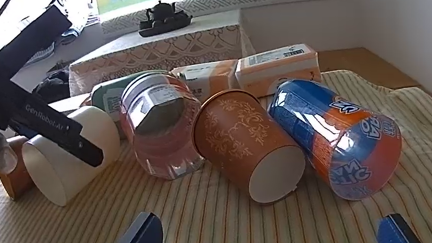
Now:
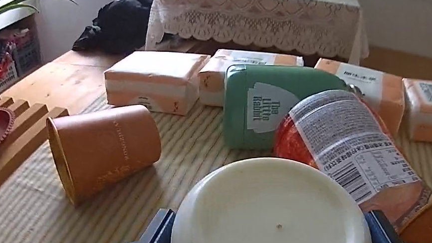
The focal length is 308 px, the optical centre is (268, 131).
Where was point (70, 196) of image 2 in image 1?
[13, 197]
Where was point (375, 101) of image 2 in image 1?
[204, 79]
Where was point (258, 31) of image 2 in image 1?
hidden
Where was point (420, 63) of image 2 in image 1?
[325, 57]
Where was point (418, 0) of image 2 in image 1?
[307, 2]
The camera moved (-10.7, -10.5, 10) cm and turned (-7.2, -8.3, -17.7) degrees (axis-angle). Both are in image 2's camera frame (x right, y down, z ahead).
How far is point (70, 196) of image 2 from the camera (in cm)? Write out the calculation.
In image 1: (13, 197)
Lens distortion: too large to triangulate
Depth ≈ 21.9 cm
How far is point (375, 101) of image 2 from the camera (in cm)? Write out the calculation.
In image 1: (204, 79)
Lens distortion: too large to triangulate
Depth ≈ 30.9 cm
